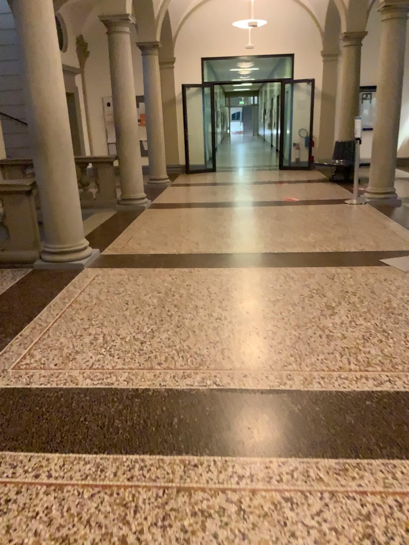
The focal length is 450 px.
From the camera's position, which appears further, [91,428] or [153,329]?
[153,329]

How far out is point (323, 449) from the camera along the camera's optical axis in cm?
205

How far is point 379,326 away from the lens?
10.5ft

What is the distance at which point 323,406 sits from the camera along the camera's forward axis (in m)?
2.35

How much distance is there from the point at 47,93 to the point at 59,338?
2442 millimetres

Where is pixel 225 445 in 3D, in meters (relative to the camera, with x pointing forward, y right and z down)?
(2.08, 0.10, 0.82)

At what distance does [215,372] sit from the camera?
106 inches

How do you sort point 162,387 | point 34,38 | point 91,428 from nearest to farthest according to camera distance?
point 91,428
point 162,387
point 34,38

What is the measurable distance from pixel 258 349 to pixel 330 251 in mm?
2249

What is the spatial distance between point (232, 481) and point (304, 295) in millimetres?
2150

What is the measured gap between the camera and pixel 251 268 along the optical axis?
4512 millimetres

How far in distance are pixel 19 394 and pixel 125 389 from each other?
1.95 feet

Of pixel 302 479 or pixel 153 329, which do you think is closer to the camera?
pixel 302 479

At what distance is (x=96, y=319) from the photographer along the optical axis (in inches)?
136

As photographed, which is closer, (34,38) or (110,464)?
(110,464)

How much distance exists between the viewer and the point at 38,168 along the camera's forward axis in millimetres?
4516

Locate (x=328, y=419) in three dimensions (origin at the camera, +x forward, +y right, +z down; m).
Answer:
(2.25, 0.62, 0.76)

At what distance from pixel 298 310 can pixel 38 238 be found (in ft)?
9.28

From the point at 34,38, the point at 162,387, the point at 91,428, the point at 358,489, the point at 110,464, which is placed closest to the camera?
the point at 358,489

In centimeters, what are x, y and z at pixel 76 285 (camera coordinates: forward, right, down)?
(417, -116, 17)

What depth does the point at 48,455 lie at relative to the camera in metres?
2.04

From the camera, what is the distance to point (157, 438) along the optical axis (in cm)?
214

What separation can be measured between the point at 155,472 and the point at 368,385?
1272 millimetres
